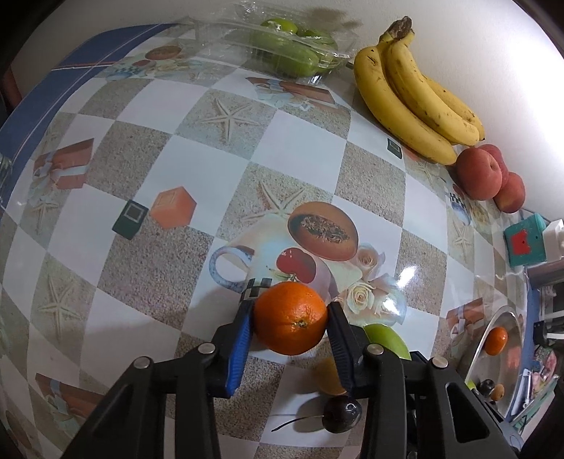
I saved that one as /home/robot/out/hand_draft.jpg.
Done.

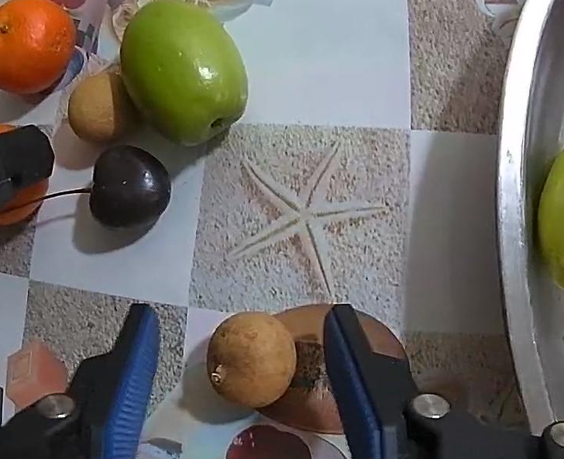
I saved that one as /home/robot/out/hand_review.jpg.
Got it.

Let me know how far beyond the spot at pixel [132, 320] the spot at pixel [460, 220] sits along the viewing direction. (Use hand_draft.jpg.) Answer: approx. 9.4 cm
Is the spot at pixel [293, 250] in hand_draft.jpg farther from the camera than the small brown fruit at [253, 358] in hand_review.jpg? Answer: yes
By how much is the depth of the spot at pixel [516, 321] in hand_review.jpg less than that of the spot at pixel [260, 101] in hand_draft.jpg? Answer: 7.4 cm
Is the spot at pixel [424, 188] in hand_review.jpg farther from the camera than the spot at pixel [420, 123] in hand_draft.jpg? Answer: no
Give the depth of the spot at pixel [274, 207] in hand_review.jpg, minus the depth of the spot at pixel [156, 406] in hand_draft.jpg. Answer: 9.8 cm
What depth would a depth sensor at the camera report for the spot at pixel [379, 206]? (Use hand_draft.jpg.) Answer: approx. 16.6 cm
